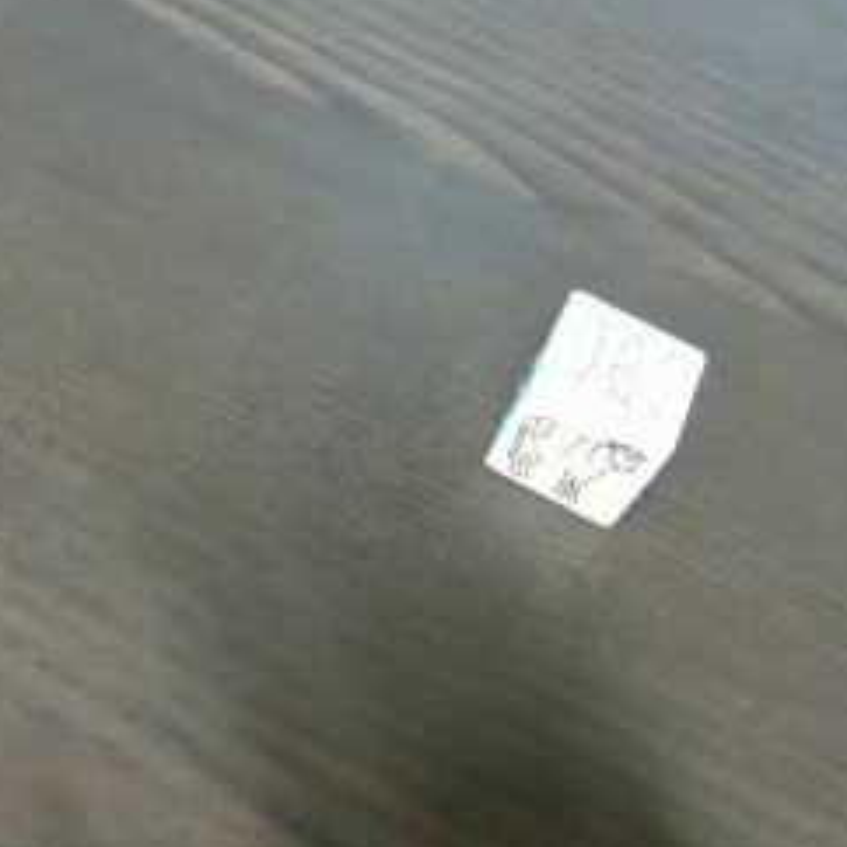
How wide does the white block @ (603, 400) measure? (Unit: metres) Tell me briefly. The white block @ (603, 400) is roughly 0.031 m across.
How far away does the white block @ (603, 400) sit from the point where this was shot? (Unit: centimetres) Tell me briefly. The camera is separated from the white block @ (603, 400) by 21.8 cm.
